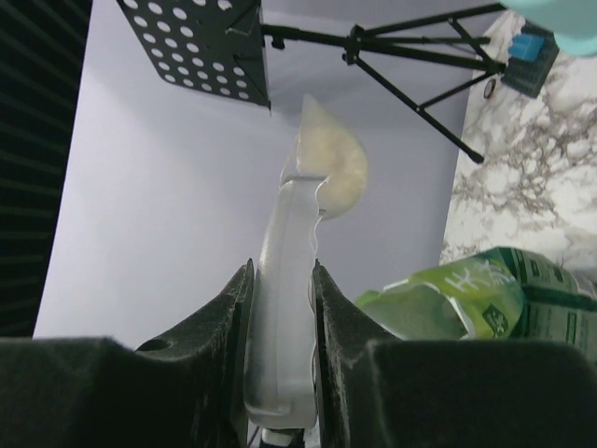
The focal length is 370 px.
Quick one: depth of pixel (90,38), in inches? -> 35.2 inches
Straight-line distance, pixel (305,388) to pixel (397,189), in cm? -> 80.4 centimetres
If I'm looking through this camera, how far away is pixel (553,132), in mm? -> 495 millimetres
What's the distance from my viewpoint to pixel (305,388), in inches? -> 4.0 inches
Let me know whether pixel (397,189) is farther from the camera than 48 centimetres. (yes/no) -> yes
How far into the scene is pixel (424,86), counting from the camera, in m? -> 0.862 metres
